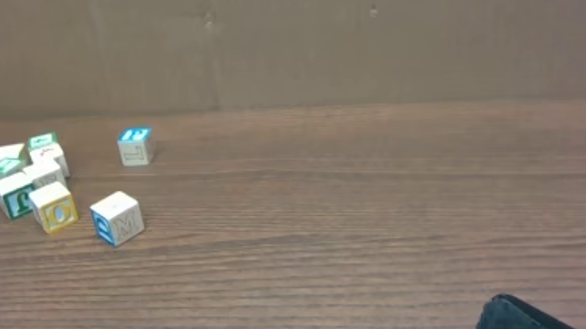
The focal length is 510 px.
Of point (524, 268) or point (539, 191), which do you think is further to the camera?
point (539, 191)

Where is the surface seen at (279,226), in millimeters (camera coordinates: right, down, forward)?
(-12, 50, 424)

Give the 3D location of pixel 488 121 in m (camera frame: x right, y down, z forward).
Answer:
(0.205, -0.047, 0.564)

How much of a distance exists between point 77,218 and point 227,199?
0.139 metres

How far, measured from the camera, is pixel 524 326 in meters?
0.087

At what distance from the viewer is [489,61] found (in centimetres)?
59.4

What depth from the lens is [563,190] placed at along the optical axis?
0.445 metres

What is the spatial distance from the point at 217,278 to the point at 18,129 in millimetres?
436

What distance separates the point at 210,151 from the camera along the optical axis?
0.547m

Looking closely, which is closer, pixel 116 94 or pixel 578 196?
pixel 578 196

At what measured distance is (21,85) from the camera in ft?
2.173

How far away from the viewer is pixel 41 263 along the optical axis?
0.398 meters

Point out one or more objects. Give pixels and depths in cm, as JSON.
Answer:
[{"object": "single blue-faced block", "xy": [118, 216], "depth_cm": 40.3}]

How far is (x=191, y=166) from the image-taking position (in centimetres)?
52.2

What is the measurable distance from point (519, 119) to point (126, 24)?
463 mm

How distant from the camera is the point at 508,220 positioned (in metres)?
0.413

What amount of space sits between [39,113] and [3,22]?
0.132 m

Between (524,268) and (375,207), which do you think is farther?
(375,207)
